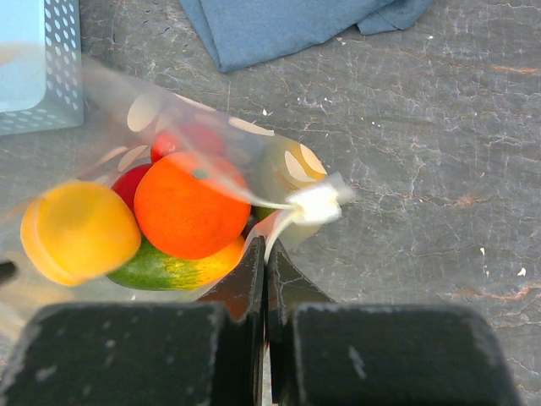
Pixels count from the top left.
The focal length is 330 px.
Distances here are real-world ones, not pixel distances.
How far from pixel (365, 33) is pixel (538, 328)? Around 37.6 cm.
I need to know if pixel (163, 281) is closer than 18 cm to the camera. Nope.
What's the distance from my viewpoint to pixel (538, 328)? Around 34.6 cm.
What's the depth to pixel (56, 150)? Around 36.8 cm.
